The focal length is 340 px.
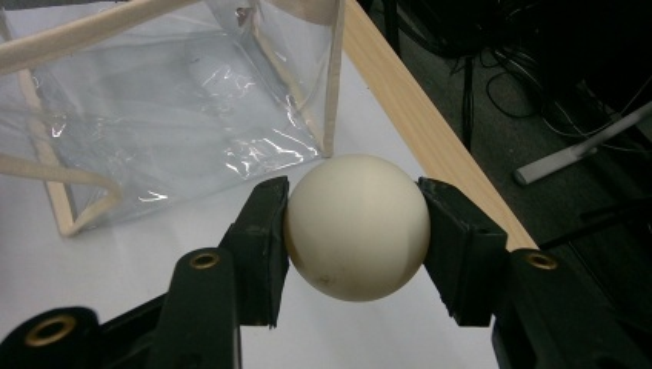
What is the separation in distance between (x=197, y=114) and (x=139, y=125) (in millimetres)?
56

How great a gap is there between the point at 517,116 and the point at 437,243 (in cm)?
155.9

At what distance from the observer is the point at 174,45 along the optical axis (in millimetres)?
381

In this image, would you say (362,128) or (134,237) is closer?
(134,237)

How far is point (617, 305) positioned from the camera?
3.630 ft

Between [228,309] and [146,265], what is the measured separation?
10.02 inches

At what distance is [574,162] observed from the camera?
4.371 feet

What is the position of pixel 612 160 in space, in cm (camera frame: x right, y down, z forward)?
(121.5, -9.9, 140.2)

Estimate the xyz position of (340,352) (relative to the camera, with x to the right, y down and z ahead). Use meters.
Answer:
(0.013, 0.138, 0.273)

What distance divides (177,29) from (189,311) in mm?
421

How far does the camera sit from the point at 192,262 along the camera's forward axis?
67 millimetres

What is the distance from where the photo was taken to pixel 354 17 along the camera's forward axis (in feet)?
1.677

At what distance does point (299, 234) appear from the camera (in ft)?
0.271

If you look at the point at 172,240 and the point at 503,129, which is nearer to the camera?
the point at 172,240

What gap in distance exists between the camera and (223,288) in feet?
0.197

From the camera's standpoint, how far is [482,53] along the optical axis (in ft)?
5.034

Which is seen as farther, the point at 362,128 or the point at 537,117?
the point at 537,117

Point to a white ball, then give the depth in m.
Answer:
(355, 226), 0.078 m
